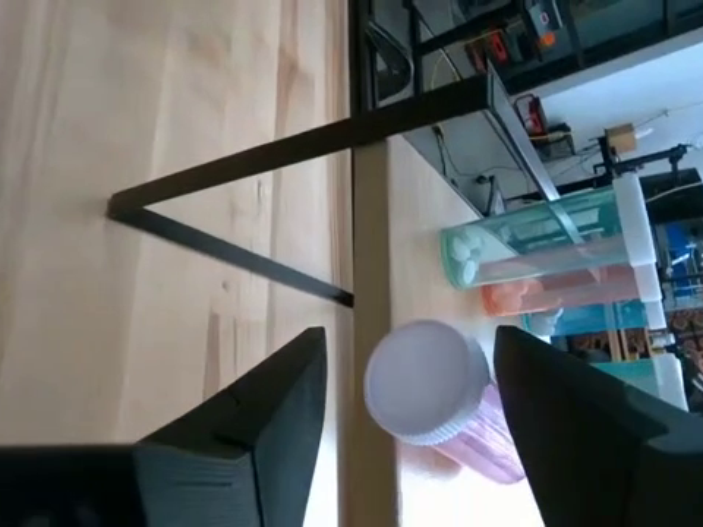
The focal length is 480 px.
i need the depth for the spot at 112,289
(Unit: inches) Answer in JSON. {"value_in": 8.5}
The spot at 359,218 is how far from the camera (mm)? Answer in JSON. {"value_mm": 137}
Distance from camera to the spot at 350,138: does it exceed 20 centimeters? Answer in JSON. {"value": false}
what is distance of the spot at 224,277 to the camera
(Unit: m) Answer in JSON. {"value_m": 0.274}
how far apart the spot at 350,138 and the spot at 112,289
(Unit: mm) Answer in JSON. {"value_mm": 137}
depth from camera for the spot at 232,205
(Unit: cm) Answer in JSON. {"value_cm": 28.8}
